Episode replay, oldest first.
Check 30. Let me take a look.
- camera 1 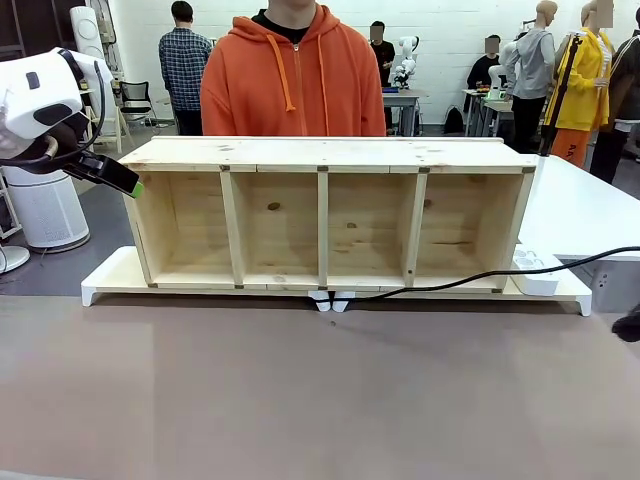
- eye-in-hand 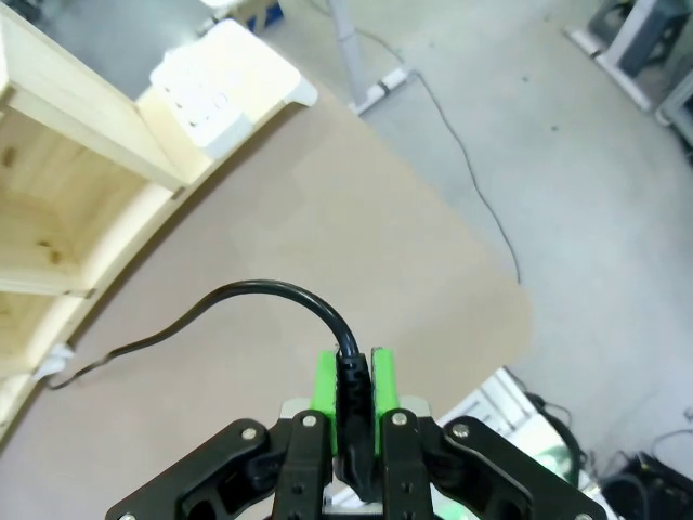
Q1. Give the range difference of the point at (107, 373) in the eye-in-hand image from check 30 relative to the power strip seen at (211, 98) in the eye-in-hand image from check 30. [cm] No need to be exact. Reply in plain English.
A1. Around 8 cm deeper.

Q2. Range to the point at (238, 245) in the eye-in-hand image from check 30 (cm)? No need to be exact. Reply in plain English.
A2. About 49 cm from the camera.

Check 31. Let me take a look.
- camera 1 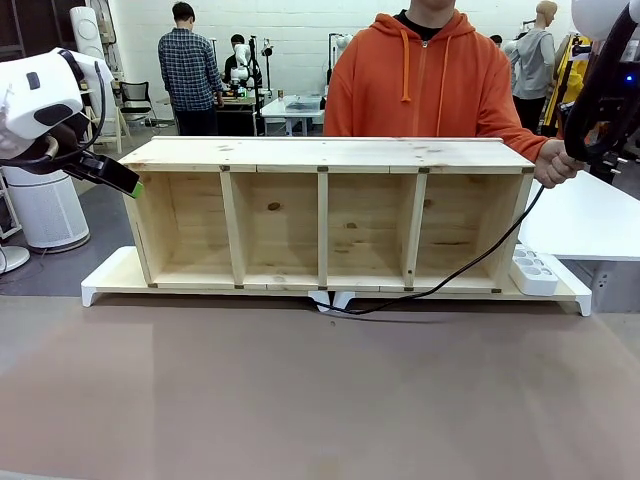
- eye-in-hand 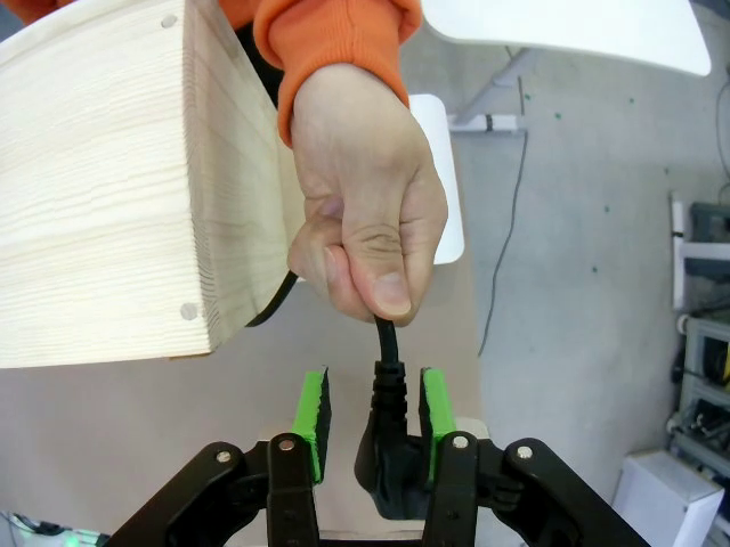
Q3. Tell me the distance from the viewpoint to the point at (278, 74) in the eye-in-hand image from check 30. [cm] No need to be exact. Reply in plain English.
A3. That's 46 cm.

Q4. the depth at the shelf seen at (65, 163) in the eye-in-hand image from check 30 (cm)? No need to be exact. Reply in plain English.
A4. 45 cm.

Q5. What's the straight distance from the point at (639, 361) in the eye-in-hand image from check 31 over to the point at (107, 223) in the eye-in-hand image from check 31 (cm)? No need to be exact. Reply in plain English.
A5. It comes to 193 cm.

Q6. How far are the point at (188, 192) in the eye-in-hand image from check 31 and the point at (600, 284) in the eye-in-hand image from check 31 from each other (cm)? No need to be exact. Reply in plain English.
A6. Somewhere around 167 cm.

